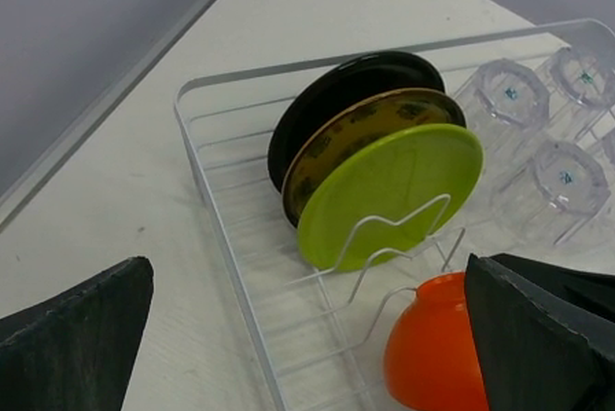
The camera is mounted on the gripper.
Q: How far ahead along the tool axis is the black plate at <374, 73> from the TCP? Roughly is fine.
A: Measured along the approach axis, the fingertips are short of the black plate at <374, 73> by 23 cm.
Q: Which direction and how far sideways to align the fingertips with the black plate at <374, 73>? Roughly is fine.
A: To be in line with the black plate at <374, 73>, the fingertips should slide 4 cm to the right.
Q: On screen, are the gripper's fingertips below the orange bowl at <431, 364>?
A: Nope.
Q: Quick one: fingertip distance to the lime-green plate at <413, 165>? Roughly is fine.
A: Distance from the claw tips to the lime-green plate at <413, 165> is estimated at 23 cm.
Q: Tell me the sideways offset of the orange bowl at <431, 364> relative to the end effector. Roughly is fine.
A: Laterally, the orange bowl lies away from the gripper tips by 7 cm to the right.
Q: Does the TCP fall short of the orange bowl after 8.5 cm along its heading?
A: Nope.
